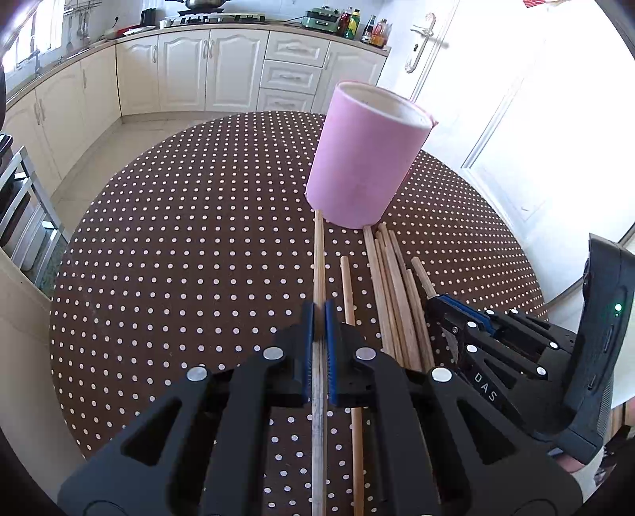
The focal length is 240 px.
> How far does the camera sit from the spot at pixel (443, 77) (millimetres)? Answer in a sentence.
The camera is 481 mm from the spot at pixel (443, 77).
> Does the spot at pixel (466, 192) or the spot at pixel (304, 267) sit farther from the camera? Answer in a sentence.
That would be the spot at pixel (466, 192).
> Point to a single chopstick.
(348, 286)
